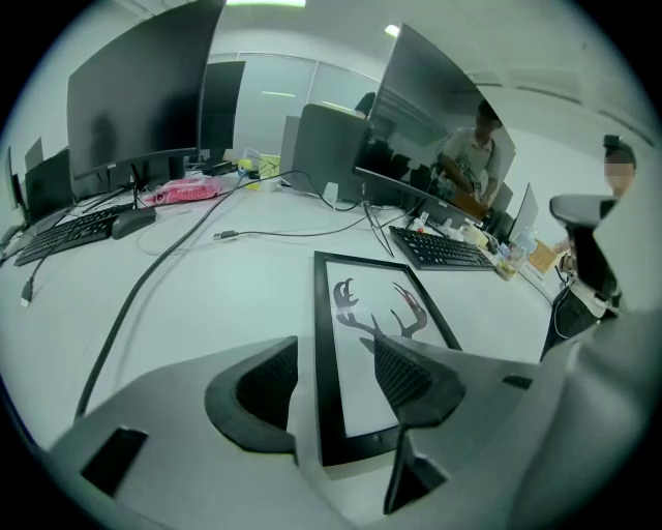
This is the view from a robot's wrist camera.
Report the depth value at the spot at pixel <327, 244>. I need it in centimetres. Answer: 25.0 centimetres
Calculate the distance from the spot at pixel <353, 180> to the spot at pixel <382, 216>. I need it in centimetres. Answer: 14.0 centimetres
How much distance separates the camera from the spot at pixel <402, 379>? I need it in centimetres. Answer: 6.0 centimetres
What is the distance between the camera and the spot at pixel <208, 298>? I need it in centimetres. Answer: 12.2 centimetres
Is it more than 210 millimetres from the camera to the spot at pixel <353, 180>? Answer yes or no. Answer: yes
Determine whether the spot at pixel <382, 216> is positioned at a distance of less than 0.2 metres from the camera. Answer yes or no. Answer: no
